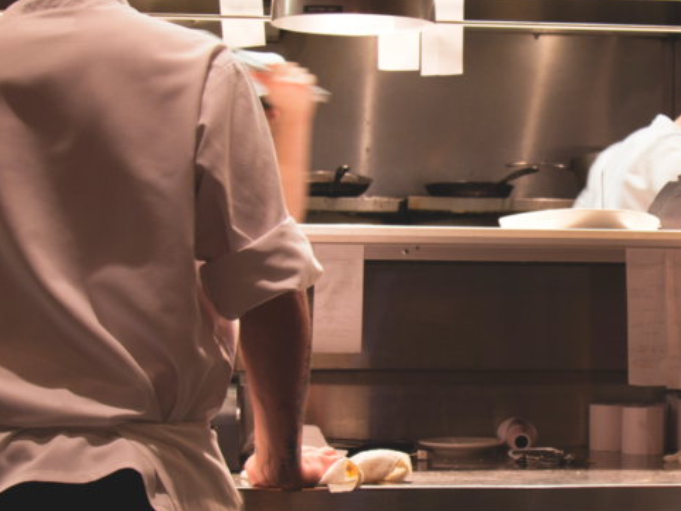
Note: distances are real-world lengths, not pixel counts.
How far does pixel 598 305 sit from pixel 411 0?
1.07 meters

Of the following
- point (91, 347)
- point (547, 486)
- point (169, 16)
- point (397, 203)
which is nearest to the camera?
point (91, 347)

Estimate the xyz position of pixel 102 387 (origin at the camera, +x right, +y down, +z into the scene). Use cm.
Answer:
(-24, 13, 86)

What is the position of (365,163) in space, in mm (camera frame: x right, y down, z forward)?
(113, -411, 3771)

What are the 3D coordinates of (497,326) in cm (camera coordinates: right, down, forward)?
(42, 19, 227)

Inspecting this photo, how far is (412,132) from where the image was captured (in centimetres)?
378

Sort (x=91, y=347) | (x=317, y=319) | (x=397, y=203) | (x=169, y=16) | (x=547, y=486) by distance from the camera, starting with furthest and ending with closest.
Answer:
(x=397, y=203), (x=169, y=16), (x=317, y=319), (x=547, y=486), (x=91, y=347)

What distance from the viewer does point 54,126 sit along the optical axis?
2.85 ft

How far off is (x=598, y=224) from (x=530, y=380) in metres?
0.51

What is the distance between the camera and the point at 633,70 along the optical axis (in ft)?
12.5

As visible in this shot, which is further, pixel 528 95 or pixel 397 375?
pixel 528 95

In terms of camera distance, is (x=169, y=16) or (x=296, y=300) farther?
(x=169, y=16)

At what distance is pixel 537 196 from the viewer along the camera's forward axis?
12.6 feet

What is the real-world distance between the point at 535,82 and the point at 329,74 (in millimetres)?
924

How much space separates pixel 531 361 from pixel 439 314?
27 cm

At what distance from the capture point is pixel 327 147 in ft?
12.3

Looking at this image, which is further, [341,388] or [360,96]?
[360,96]

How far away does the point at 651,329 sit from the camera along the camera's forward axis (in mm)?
1976

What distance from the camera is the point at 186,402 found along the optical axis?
3.00 ft

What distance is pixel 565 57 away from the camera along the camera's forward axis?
3.81 m

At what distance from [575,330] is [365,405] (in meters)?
0.60

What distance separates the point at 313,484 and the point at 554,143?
2799mm

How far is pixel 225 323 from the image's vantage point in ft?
3.23
